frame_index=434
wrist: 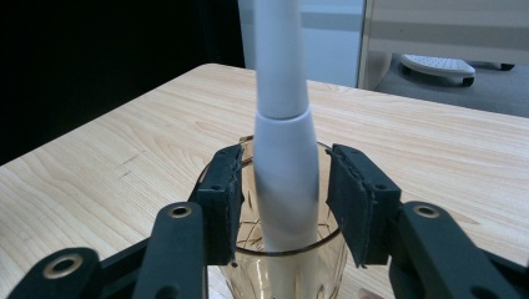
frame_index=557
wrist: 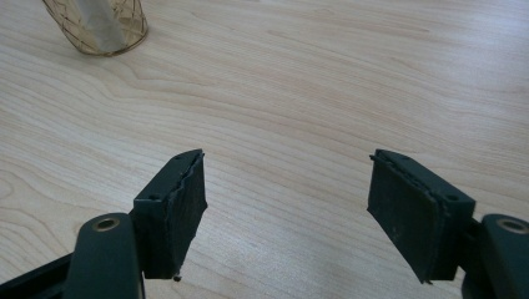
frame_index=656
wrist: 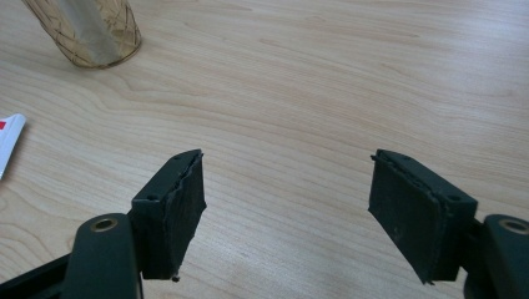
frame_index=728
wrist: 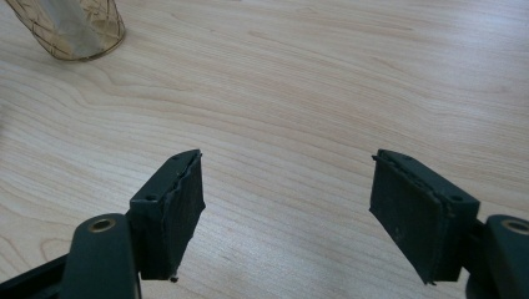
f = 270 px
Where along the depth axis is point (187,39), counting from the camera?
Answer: roughly 253 millimetres
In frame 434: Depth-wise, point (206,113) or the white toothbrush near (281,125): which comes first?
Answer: the white toothbrush near (281,125)
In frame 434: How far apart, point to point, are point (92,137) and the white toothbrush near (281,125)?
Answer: roughly 390 millimetres
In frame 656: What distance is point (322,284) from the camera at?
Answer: roughly 133 millimetres
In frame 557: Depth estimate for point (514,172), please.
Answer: roughly 163 millimetres
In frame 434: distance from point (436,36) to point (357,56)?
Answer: roughly 312 millimetres
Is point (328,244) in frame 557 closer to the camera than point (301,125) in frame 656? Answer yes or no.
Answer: yes
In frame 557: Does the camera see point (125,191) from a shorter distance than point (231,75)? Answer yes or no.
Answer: yes
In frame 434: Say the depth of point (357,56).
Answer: roughly 1237 millimetres
